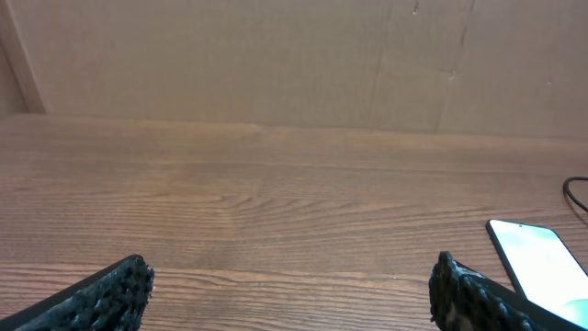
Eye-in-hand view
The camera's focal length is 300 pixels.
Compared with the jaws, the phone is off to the right.
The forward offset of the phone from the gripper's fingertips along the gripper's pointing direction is 15.6 cm.
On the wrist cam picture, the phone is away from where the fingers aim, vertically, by 16.1 cm down.
